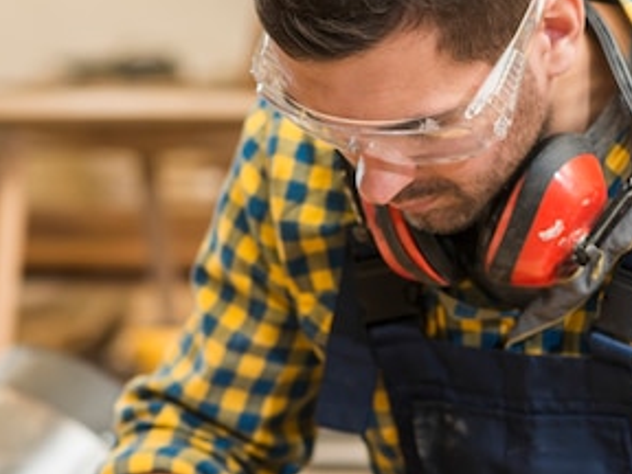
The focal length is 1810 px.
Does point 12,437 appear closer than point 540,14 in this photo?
No

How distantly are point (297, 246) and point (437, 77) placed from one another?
47 centimetres

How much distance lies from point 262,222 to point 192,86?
2.59 m

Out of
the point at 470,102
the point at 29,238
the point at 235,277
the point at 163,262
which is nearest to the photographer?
the point at 470,102

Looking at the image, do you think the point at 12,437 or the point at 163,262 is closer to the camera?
the point at 12,437

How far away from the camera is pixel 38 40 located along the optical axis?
21.3ft

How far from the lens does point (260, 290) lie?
238 centimetres

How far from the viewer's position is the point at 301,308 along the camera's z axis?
232cm

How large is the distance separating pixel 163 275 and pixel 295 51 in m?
3.01

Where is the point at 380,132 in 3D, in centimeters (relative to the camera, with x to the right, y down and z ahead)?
(7, -11, 190)

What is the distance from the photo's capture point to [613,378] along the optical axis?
2.06 m

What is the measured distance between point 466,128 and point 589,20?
0.91 feet

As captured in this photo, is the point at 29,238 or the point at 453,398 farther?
the point at 29,238

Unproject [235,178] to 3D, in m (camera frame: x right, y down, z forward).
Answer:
(-0.10, -0.08, 2.37)

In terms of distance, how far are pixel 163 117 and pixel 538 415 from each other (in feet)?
7.07

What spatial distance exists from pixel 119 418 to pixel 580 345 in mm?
695

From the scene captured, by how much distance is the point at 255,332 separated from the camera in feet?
7.82

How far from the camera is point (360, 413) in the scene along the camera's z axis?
2214 mm

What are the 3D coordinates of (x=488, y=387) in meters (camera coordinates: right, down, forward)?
(0.20, 0.18, 2.12)

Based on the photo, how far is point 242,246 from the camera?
2.37 meters

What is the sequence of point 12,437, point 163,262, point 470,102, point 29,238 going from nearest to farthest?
point 470,102 → point 12,437 → point 163,262 → point 29,238

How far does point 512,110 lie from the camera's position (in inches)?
75.7

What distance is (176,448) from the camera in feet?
7.76
